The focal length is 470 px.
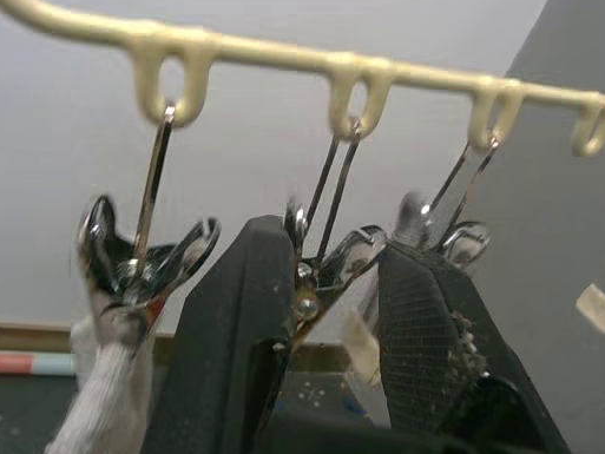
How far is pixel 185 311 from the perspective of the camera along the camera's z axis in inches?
2.87

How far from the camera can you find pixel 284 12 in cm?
60.2

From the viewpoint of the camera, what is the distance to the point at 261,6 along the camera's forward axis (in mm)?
589

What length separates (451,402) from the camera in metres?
0.066

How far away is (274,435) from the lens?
57 mm

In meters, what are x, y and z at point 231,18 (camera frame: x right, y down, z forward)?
(-0.091, -0.267, 0.587)

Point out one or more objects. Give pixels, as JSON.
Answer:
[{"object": "clip", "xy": [321, 262]}]

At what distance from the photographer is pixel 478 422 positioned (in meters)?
0.064

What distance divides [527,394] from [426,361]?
0.015 meters

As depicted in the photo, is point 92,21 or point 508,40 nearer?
point 92,21

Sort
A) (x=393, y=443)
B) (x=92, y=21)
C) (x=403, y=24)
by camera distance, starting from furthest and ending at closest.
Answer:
1. (x=403, y=24)
2. (x=92, y=21)
3. (x=393, y=443)

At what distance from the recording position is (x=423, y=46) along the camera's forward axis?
688 mm

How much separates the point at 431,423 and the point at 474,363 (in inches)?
0.46

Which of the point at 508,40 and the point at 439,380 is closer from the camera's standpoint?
the point at 439,380

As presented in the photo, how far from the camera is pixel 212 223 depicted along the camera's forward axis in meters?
0.151

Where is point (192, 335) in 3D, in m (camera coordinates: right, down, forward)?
(-0.016, 0.016, 0.067)
